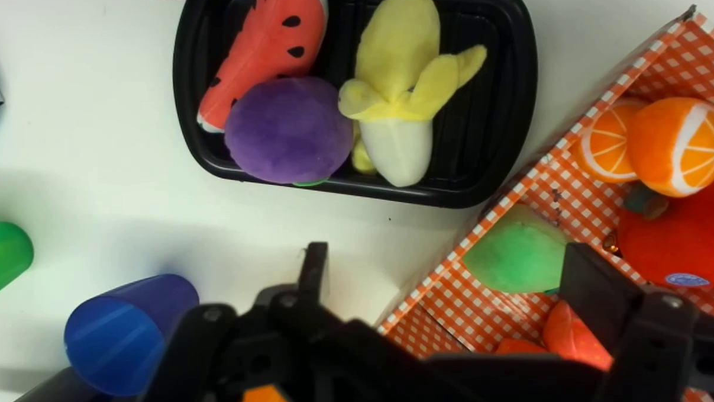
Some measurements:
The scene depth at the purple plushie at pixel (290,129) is 27 cm.
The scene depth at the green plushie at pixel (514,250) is 29 cm.
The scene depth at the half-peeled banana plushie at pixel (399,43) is 27 cm.
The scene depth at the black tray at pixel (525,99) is 29 cm.
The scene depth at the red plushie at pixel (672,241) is 26 cm.
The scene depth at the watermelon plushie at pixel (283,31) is 28 cm.
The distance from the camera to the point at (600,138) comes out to 27 cm.
